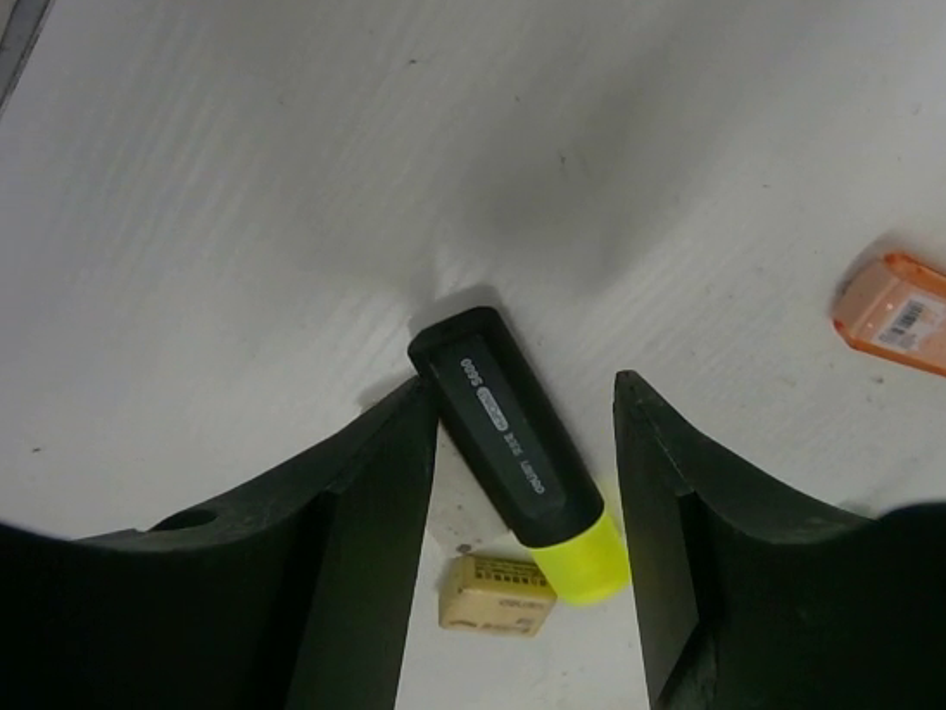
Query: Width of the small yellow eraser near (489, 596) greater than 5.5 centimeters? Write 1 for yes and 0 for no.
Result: 0
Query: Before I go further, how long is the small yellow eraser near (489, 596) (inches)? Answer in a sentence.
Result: The length of the small yellow eraser near (489, 596) is about 1.4 inches.
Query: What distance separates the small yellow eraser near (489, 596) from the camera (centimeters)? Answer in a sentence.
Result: The distance from the camera to the small yellow eraser near (489, 596) is 20.7 centimeters.
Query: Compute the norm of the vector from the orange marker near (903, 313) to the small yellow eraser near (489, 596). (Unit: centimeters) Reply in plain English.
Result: Straight-line distance, the orange marker near (903, 313) to the small yellow eraser near (489, 596): 14.3 centimeters.
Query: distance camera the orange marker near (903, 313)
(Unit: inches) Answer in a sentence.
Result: The orange marker near (903, 313) sits 6.7 inches from the camera.
